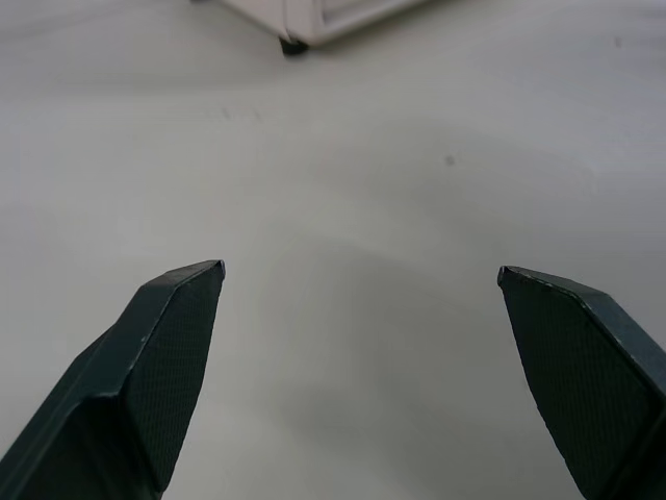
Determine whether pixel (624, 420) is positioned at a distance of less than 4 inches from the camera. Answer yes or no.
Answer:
yes
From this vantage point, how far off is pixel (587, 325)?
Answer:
2.7 inches
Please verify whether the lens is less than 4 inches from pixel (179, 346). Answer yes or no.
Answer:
yes
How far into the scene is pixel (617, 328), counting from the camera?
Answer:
2.6 inches
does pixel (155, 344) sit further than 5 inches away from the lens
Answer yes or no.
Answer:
no
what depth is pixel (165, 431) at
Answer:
2.6 inches
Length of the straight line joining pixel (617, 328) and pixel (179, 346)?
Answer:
2.9 inches
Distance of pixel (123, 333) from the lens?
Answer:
2.5 inches
